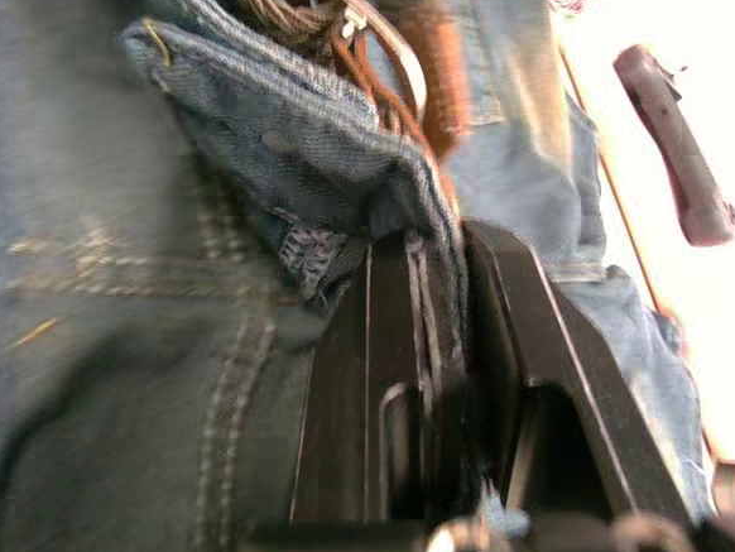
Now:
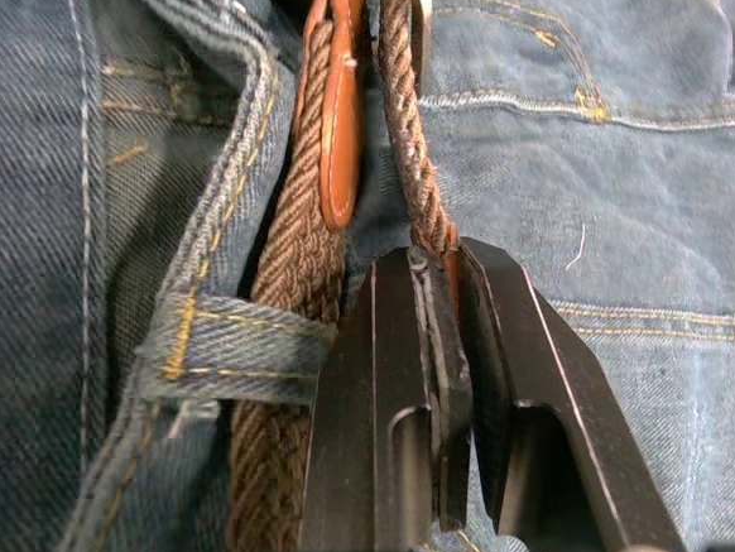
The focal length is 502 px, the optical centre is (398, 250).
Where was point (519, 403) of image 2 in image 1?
on the gripper
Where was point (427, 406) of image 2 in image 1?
on the gripper
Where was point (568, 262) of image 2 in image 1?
hidden
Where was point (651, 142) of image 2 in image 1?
hidden
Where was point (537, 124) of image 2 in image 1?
hidden
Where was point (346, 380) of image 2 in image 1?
on the gripper
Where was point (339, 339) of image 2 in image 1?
on the gripper
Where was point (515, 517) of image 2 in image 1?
on the gripper
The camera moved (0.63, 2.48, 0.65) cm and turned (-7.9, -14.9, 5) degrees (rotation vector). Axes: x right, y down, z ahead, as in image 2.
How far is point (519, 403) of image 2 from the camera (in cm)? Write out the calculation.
Same point in image 1: it moves with the camera, so can't triangulate
Depth ≈ 5.8 cm
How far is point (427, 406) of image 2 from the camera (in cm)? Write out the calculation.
Same point in image 1: it moves with the camera, so can't triangulate
Depth ≈ 5.8 cm
